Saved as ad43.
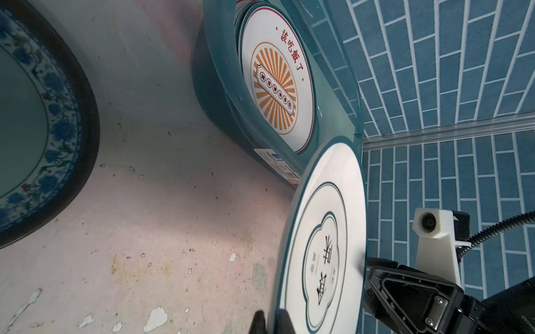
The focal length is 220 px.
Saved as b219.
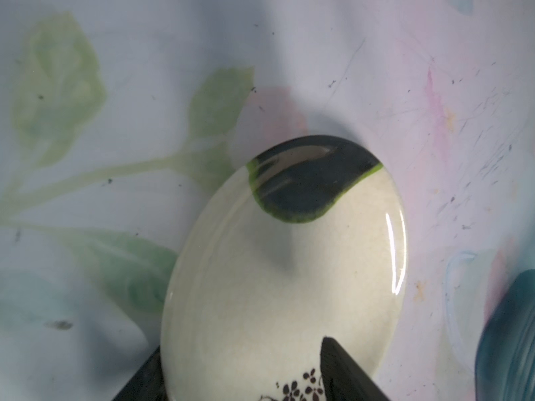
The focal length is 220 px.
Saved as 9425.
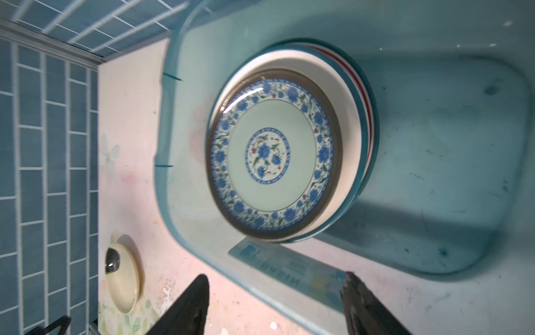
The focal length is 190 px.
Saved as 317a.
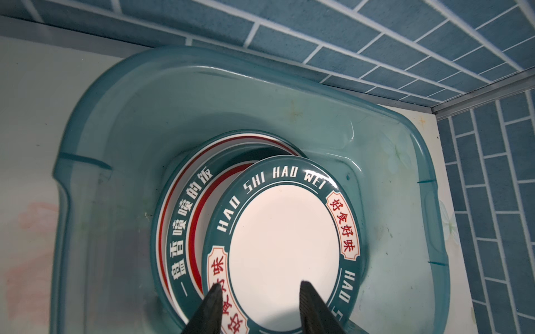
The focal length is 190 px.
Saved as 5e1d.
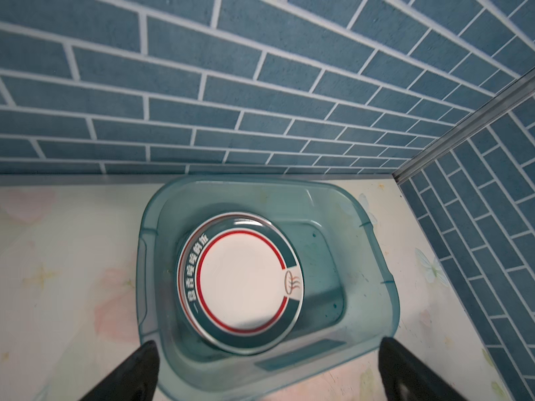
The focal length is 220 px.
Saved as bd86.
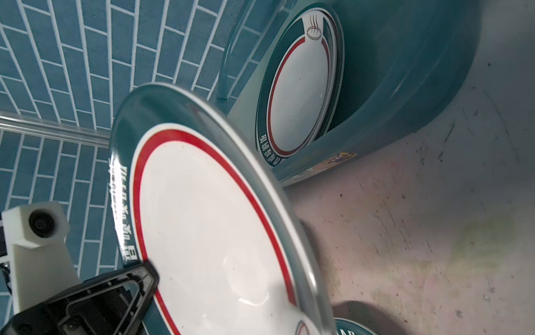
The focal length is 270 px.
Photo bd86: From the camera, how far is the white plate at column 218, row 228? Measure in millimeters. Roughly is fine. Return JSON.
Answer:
{"answer_mm": 130}
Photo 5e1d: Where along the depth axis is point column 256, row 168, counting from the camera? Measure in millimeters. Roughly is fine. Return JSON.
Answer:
{"answer_mm": 471}
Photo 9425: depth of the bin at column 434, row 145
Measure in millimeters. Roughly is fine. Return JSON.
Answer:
{"answer_mm": 167}
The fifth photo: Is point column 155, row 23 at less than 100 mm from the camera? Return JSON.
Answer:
{"answer": false}
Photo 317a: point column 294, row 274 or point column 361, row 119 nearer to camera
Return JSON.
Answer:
{"answer": "point column 294, row 274"}
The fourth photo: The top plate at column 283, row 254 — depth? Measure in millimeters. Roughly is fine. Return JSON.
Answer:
{"answer_mm": 191}
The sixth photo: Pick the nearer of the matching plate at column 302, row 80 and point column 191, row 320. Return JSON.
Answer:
{"answer": "point column 191, row 320"}
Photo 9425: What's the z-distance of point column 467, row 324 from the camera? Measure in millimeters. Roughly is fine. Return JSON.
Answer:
{"answer_mm": 159}
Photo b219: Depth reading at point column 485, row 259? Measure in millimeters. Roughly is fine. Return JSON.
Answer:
{"answer_mm": 283}
